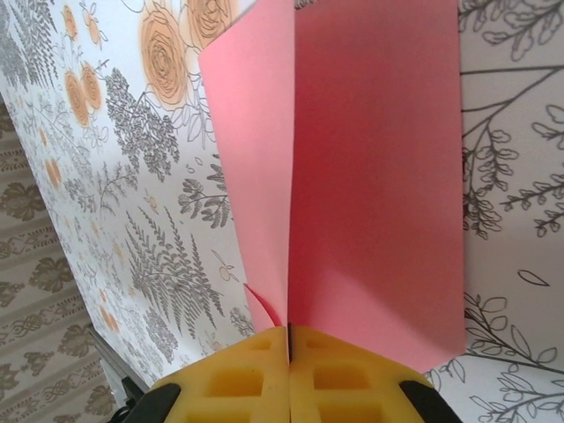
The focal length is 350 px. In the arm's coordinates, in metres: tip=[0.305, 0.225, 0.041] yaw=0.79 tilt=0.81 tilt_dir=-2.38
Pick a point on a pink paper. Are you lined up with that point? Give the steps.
Pink paper: at (376, 228)
Going straight down, the gripper lands at: (353, 294)
Offset right in the picture ~ 0.006 m
Offset up in the picture ~ 0.026 m
Picture right, in the arm's axes = (cos(yaw), sin(yaw)) = (cos(0.79), sin(0.79)) = (0.704, 0.710)
Picture up, in the arm's axes = (-sin(yaw), cos(yaw)) = (-0.710, 0.704)
Move = offset right * picture right + offset up * picture up = 0.006 * (0.704, 0.710) + 0.026 * (-0.710, 0.704) = (-0.014, 0.023) m
Target = tip + move = (0.305, 0.225) + (-0.014, 0.023) = (0.291, 0.248) m
Length of the move = sqrt((-0.014)**2 + 0.023**2) = 0.027 m
Lined up (within 0.02 m)? 0.027 >= 0.02, so no
